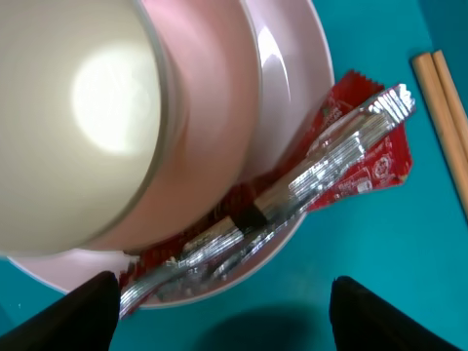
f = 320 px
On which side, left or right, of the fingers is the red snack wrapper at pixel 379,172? Right.
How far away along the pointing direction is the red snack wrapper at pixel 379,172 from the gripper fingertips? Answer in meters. 0.041 metres.
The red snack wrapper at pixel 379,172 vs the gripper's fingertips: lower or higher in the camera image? Higher.
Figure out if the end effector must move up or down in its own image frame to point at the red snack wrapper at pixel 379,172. Up.
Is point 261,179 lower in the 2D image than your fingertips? No.
